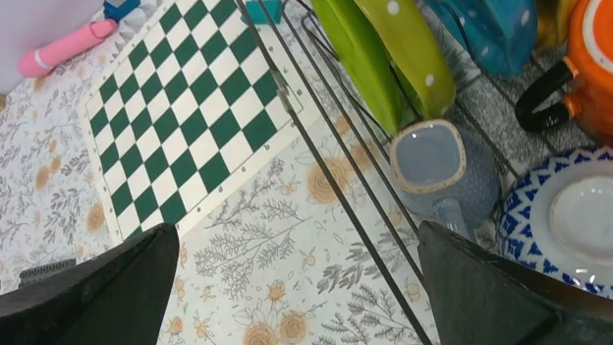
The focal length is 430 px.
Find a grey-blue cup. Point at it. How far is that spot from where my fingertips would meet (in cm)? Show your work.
Where the fingertips would meet: at (297, 230), depth ≈ 14.9 cm
Grey-blue cup: at (447, 178), depth ≈ 23.7 cm
Forward = object depth - fingertip depth = 23.7 - 14.9 = 8.8 cm
Right of the fingertips ≈ 8.3 cm
Down from the fingertips ≈ -1.8 cm
Straight-line distance = √(forward² + right² + down²) = √(8.8² + 8.3² + (-1.8)²) = 12.2 cm
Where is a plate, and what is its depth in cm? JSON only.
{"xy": [352, 34], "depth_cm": 25.8}
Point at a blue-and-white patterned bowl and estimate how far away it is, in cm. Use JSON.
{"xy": [606, 219], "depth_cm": 22.1}
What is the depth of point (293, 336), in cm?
39.2
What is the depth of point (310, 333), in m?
0.38
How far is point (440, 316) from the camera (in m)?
0.12
